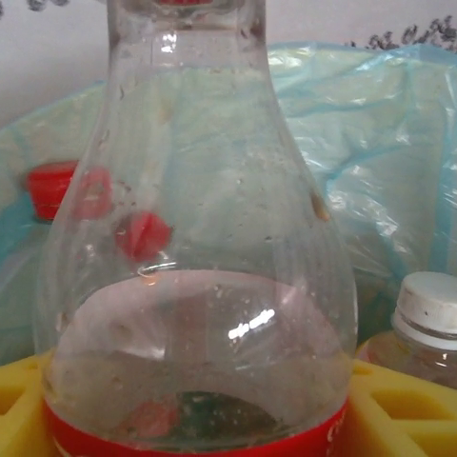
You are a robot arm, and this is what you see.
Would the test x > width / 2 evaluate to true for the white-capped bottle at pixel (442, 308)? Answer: yes
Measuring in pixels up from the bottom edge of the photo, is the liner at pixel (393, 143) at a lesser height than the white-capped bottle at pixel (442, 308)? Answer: no
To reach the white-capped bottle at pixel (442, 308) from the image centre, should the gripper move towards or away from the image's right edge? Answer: towards
